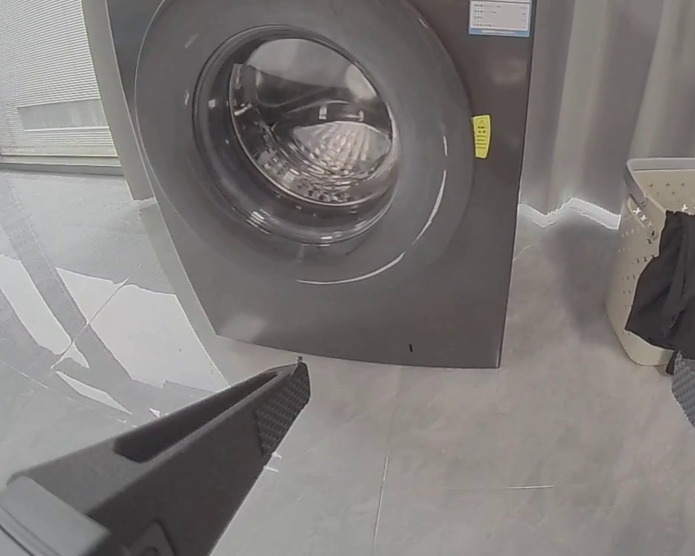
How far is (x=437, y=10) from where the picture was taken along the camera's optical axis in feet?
1.110

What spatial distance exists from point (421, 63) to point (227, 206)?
37.5 centimetres

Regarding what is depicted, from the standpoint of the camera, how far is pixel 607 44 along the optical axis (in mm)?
720

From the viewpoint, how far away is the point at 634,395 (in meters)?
0.602

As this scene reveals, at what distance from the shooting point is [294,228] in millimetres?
615

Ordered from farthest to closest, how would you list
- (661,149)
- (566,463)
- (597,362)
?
(661,149)
(597,362)
(566,463)

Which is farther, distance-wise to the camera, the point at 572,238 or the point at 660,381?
the point at 572,238

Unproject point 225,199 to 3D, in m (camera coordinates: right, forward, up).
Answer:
(-0.191, 0.611, 0.113)

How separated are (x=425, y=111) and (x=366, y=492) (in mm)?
571

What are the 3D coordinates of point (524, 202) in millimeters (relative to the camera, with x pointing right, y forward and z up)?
(520, 1071, 212)

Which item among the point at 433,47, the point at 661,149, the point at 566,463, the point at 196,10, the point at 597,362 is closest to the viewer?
the point at 433,47

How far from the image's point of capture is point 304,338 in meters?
0.794

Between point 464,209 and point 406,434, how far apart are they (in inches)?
16.12

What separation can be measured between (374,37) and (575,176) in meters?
0.887

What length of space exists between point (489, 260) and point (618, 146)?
2.257 ft

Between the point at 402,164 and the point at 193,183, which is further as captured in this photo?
the point at 193,183

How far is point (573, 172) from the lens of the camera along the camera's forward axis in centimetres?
97.0

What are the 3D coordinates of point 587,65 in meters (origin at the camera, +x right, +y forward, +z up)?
(0.588, 0.753, 0.527)

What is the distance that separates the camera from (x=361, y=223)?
1.824 feet

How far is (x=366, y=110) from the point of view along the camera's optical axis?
46.7 cm

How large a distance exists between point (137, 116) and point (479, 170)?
48.6 centimetres

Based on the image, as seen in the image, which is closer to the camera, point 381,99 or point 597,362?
point 381,99

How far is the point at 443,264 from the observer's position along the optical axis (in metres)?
0.567
